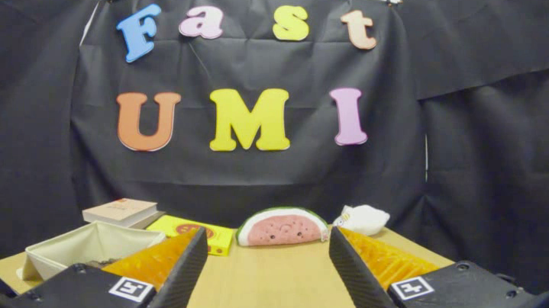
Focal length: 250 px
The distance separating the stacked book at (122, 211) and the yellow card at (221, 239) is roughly 36.1 centimetres.
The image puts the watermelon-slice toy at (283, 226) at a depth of 76.9 centimetres.
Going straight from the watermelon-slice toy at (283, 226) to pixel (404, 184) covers 67.2 centimetres.
